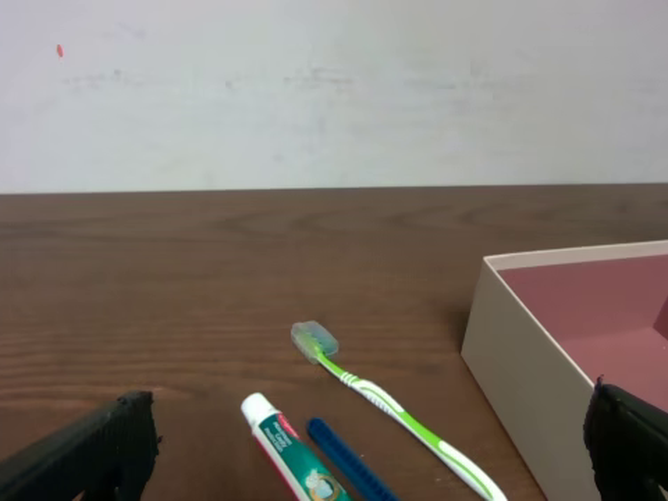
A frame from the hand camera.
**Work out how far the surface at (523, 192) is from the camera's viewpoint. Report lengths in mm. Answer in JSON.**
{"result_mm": 637}

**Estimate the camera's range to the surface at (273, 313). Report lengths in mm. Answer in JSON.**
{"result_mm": 392}

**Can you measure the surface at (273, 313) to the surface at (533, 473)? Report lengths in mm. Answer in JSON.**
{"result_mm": 230}

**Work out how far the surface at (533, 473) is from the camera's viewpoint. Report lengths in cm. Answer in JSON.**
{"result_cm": 25.7}

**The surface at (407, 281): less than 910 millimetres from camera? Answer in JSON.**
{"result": true}

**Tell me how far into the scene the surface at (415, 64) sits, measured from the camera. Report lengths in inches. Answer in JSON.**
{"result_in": 21.9}

